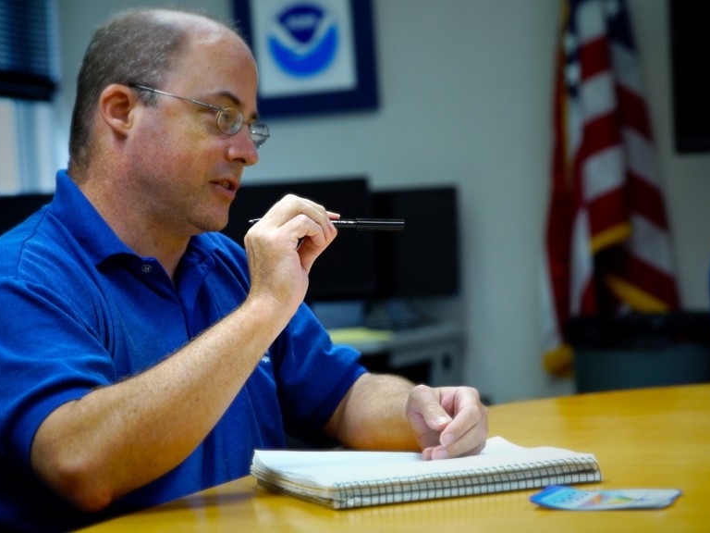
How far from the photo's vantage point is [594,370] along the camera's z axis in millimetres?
3449

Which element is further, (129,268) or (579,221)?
(579,221)

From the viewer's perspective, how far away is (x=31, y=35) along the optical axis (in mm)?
4523

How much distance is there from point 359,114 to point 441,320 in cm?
89

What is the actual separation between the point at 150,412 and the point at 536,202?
9.82ft

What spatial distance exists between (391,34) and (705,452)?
10.1 feet

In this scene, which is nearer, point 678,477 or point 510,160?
point 678,477

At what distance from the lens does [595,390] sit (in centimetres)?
345

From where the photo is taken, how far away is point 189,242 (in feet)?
5.25

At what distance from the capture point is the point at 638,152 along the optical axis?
3733 mm

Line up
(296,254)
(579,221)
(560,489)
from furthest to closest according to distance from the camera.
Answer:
(579,221)
(296,254)
(560,489)

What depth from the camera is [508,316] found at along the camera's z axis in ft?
13.1

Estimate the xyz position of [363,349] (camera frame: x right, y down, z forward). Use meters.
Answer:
(0.03, 0.27, 3.42)

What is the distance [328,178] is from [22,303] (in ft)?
9.01

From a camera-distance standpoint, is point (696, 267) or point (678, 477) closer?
point (678, 477)

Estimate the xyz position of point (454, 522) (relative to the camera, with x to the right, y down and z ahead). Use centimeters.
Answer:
(10, 25, 100)

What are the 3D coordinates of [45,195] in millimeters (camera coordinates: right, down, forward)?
(-1080, -247, 3598)

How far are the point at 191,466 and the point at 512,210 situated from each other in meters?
2.78

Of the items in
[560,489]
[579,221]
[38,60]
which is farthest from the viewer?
[38,60]

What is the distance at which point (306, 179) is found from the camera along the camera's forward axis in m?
4.14

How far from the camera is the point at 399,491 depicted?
108cm

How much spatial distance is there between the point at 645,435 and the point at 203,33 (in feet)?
2.75

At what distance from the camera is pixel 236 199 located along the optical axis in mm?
3559
